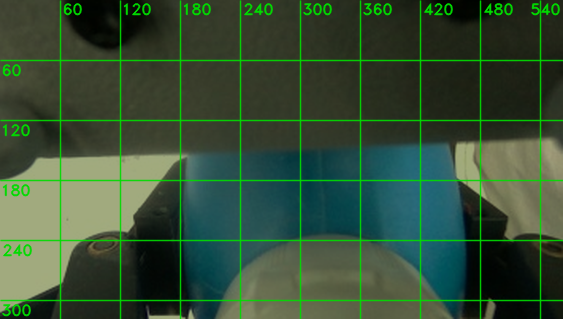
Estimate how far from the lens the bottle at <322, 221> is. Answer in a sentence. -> The z-distance from the camera to the bottle at <322, 221> is 7.0 cm.
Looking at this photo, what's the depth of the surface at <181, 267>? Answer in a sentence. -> The surface at <181, 267> is at a depth of 7.8 cm.
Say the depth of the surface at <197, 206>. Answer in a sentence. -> The distance between the camera and the surface at <197, 206> comes out to 7.6 cm.
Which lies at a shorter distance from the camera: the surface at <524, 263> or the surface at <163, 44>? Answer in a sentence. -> In the depth comparison of the surface at <524, 263> and the surface at <163, 44>, the closer one is the surface at <163, 44>.
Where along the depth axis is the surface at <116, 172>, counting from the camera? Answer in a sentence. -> The distance from the camera to the surface at <116, 172> is 31.2 cm.
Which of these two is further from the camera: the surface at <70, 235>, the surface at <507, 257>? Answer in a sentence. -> Looking at the surface at <70, 235> and the surface at <507, 257>, the one further back is the surface at <70, 235>.
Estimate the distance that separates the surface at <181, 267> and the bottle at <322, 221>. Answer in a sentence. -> Measured point to point, the surface at <181, 267> and the bottle at <322, 221> are 3.4 cm apart.
